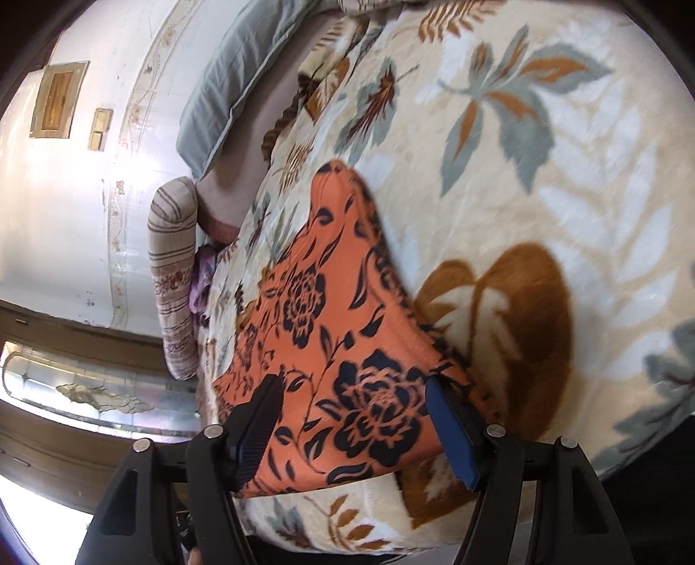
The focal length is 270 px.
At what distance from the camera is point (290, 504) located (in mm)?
240

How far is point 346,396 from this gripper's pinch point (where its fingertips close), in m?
0.04

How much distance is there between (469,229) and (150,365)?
1541 millimetres

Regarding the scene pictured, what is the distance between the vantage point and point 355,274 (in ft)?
0.55

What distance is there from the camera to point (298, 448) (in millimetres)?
179

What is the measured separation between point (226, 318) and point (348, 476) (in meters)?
0.58

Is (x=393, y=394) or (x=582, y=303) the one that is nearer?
(x=582, y=303)

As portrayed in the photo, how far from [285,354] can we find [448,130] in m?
0.23

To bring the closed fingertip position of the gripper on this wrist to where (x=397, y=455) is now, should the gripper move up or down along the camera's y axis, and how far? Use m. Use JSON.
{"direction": "down", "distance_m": 0.040}

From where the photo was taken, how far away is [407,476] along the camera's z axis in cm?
13.7

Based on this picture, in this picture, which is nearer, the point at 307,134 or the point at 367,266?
the point at 367,266

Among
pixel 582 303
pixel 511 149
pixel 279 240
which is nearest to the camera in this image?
pixel 582 303

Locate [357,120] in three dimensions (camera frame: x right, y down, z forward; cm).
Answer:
(0.6, -23.1, 27.4)

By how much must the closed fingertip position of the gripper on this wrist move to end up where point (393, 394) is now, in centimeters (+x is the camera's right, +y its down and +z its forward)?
(2.0, 0.9, 0.3)

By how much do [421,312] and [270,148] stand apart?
584 millimetres

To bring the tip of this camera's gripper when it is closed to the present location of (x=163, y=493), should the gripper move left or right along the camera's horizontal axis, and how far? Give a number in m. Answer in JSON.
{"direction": "left", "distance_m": 0.058}

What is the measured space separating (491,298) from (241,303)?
20.23 inches

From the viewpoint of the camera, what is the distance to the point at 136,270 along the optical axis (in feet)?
3.21

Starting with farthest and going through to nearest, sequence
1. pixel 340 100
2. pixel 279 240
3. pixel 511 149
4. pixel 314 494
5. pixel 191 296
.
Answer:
1. pixel 191 296
2. pixel 279 240
3. pixel 340 100
4. pixel 314 494
5. pixel 511 149

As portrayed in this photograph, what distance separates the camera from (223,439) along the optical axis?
0.07m

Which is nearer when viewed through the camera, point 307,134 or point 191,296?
point 307,134

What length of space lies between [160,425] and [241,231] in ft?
3.45

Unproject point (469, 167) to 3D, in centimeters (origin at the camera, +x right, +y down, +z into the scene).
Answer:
(7.2, -8.6, 13.8)

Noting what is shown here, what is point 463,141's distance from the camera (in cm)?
14.2

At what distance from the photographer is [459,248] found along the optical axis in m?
0.14

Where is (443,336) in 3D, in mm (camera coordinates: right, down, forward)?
(48, 16, 137)

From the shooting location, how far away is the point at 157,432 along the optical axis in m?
0.92
